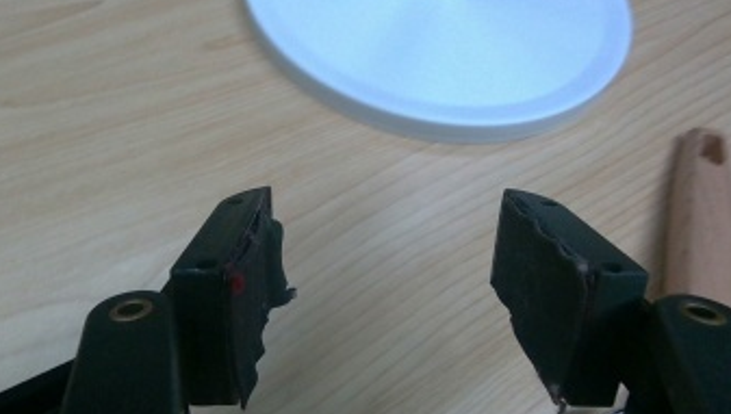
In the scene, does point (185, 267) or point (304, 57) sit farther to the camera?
point (304, 57)

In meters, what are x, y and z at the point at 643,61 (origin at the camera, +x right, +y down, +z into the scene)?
(0.152, -0.080, 0.264)

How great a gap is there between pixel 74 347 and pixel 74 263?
32mm

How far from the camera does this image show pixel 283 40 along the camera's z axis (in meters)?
0.223

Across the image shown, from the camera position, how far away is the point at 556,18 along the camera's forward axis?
25.8cm

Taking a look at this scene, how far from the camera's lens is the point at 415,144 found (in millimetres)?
216

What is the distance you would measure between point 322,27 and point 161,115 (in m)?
0.088

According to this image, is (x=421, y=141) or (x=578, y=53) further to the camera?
(x=578, y=53)

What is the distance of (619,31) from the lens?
0.257m

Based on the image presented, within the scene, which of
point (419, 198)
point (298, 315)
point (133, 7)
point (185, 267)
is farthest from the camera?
point (133, 7)

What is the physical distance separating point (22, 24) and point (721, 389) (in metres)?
0.288

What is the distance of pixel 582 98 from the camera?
0.229 meters

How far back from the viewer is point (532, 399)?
0.546 feet

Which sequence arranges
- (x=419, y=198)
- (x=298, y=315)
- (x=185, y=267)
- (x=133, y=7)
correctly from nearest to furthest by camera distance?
1. (x=185, y=267)
2. (x=298, y=315)
3. (x=419, y=198)
4. (x=133, y=7)

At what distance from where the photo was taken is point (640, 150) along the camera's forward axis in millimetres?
231

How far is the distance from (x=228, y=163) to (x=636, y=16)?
9.94 inches

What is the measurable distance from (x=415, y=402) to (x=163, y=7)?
22.3cm

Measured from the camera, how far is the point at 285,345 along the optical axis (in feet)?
0.540

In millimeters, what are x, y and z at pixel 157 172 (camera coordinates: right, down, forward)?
(-87, -14, 192)

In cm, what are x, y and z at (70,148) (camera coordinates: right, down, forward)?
(-12.5, -2.5, 19.2)

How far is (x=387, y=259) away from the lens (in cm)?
18.6

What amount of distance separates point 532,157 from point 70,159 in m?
0.202

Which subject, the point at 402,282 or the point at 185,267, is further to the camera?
the point at 402,282
